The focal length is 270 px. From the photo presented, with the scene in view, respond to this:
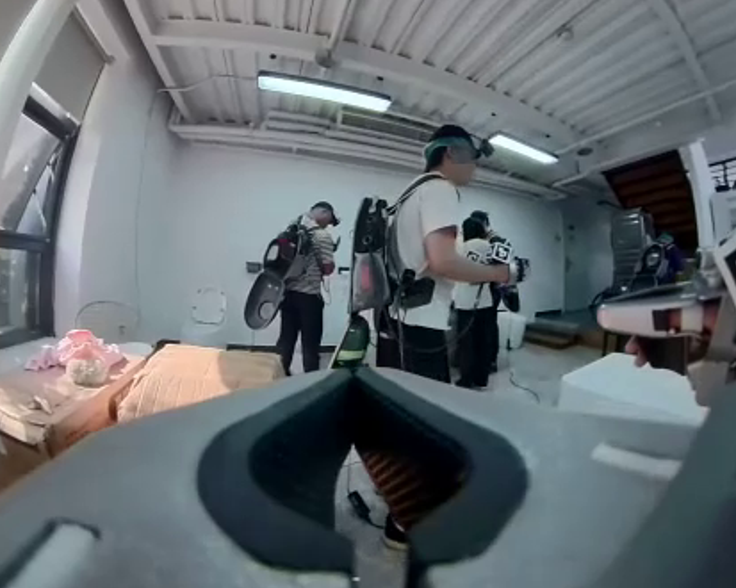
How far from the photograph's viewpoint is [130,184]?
1.711m

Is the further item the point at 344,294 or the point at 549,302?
the point at 549,302

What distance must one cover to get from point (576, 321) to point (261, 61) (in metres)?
5.625

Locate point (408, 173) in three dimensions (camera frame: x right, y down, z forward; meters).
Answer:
(0.609, -1.710, 3.583)

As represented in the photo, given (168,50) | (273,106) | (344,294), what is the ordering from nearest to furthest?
(168,50) → (273,106) → (344,294)

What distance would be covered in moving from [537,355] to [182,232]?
185.14 inches

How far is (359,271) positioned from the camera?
2.978 ft

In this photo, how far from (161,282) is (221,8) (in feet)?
9.142

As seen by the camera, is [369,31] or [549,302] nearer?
[369,31]

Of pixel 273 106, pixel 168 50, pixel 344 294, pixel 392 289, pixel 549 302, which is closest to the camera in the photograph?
pixel 392 289

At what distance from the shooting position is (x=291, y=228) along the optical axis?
77.59 inches

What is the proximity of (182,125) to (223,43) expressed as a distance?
130.2 cm

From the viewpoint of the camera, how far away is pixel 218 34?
47.92 inches

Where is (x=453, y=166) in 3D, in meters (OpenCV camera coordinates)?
(0.357, -0.507, 0.989)

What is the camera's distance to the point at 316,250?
6.510ft

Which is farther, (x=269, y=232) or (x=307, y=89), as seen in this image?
(x=269, y=232)

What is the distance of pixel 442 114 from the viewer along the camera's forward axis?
260.0 centimetres

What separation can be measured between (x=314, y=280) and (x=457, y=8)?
7.487 feet

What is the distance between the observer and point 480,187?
391.1 centimetres

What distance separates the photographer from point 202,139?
253.6cm

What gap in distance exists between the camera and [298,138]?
8.437 ft

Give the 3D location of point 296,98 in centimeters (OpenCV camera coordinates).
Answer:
(-76.3, -207.0, 233.9)

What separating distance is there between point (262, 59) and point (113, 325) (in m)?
2.636
